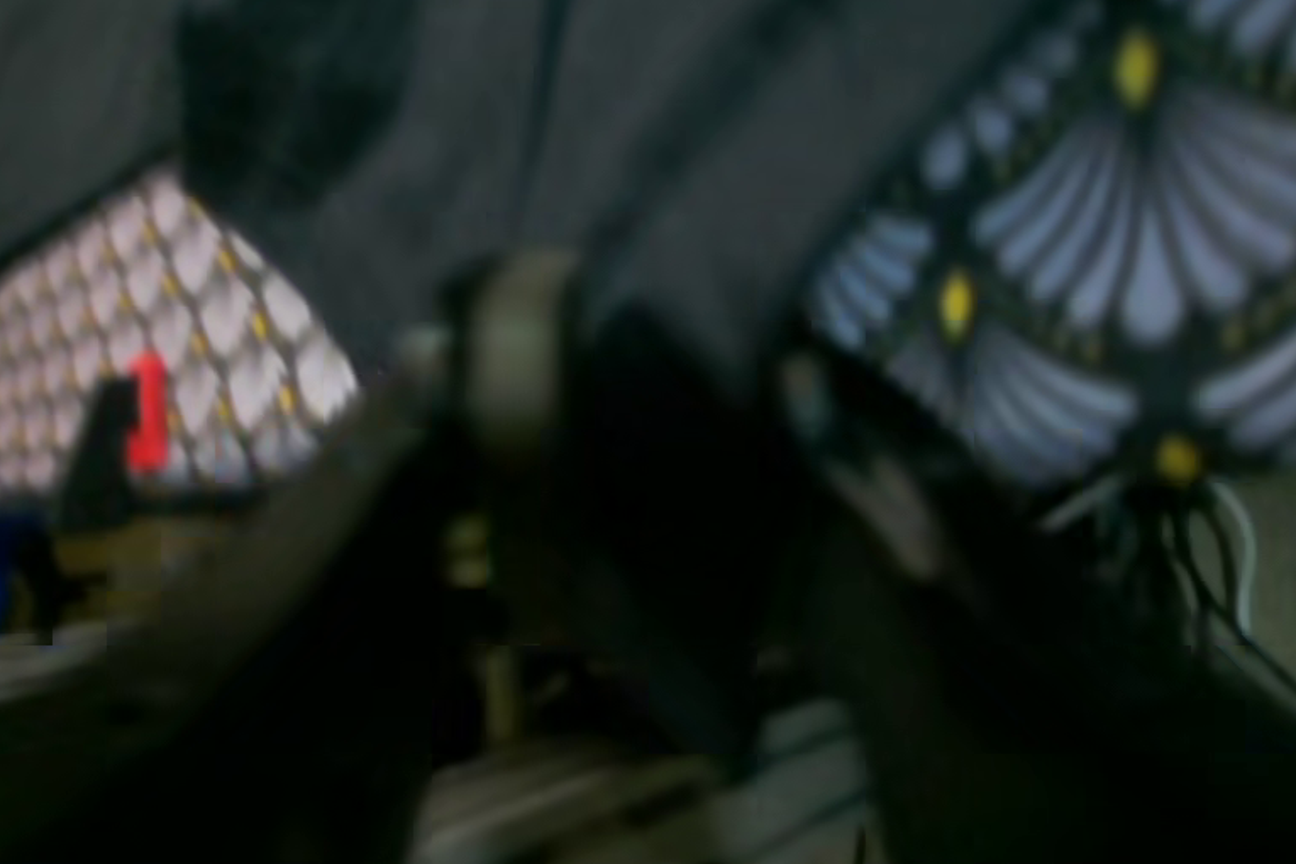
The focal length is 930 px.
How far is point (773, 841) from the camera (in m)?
0.33
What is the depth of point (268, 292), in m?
0.22
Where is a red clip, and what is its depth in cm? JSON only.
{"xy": [148, 441], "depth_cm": 25.8}
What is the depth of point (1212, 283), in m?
0.08
